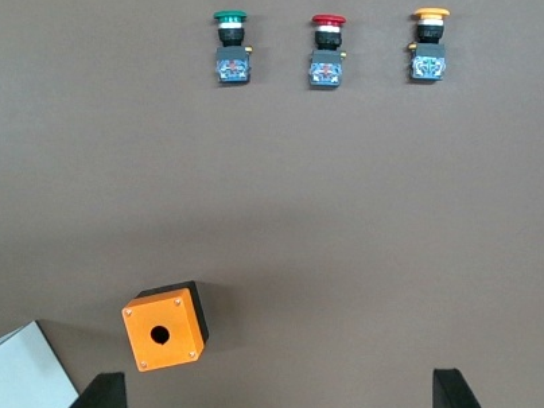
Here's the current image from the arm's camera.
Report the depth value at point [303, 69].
60.7 centimetres
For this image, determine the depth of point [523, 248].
61.7 centimetres
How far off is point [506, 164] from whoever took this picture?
60.2 centimetres
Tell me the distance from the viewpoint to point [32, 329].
67.0 centimetres
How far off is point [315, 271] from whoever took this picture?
64.6 centimetres
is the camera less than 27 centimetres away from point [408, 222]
no
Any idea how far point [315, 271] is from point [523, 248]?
25.7 centimetres
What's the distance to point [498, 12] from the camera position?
57.4 centimetres
